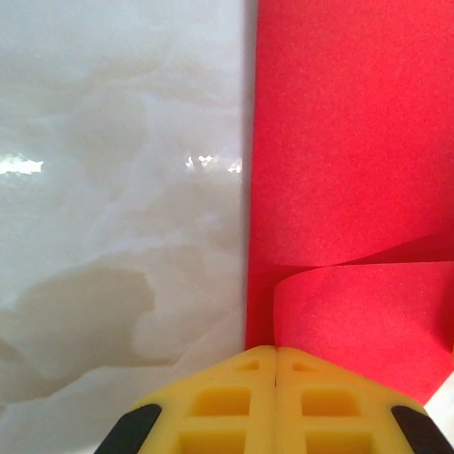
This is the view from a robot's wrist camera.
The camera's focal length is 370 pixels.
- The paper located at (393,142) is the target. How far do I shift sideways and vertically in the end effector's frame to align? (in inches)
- right by 1.2 in, up by 2.0 in
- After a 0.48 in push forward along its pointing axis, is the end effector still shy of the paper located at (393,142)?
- yes
